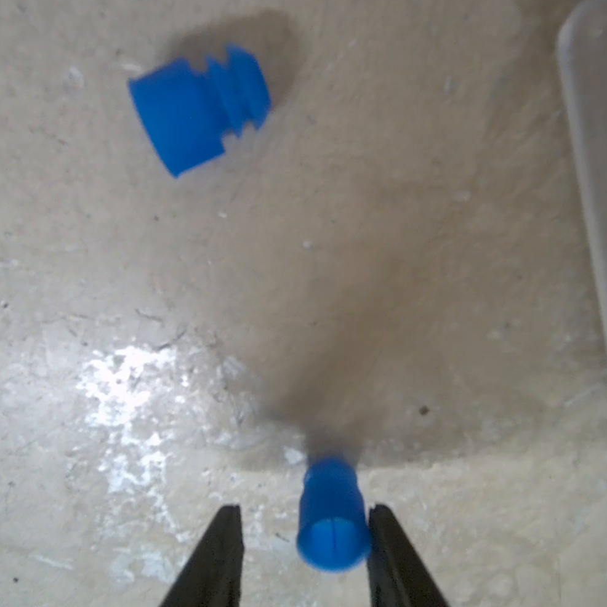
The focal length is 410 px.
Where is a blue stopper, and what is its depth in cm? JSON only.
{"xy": [332, 519], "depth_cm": 8.9}
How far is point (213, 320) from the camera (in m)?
0.09
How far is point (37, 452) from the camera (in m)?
0.10
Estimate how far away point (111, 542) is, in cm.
11.5
